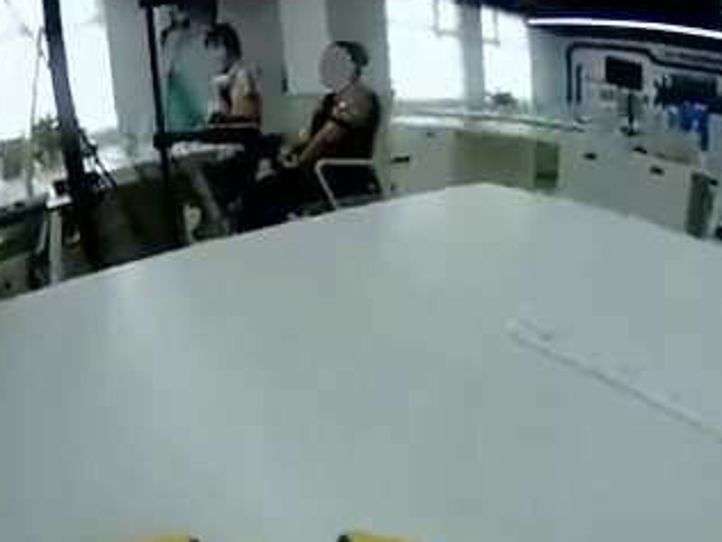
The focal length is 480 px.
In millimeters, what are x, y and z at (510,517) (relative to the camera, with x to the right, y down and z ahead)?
(88, 132, 232)

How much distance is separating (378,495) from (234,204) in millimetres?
2350

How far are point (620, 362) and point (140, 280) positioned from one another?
1.801 ft

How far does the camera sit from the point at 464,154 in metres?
3.194

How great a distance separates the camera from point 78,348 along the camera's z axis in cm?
40.3

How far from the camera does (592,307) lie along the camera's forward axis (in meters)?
0.482

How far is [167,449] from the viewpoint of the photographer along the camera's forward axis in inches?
11.12

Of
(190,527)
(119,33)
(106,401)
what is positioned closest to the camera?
(190,527)

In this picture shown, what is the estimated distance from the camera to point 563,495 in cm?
24.5

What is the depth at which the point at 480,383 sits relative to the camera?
1.172ft

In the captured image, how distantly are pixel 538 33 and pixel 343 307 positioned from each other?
23.590ft

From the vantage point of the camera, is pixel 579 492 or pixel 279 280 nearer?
pixel 579 492

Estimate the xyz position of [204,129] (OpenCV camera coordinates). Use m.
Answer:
(-0.571, -0.547, 1.694)

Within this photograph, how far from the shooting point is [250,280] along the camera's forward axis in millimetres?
556

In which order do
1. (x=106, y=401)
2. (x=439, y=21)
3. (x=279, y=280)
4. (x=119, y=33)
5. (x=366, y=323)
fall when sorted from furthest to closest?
(x=439, y=21) > (x=119, y=33) > (x=279, y=280) > (x=366, y=323) > (x=106, y=401)

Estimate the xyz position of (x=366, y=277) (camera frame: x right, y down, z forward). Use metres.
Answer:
(0.007, 0.008, 0.561)

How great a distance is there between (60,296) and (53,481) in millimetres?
351

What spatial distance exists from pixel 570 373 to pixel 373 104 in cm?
209.5

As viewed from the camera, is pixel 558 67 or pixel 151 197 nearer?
pixel 151 197

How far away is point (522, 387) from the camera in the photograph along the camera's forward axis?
13.83 inches

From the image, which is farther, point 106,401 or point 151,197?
point 151,197

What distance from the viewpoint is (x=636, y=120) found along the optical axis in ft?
16.221

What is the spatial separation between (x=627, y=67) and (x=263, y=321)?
5916 mm
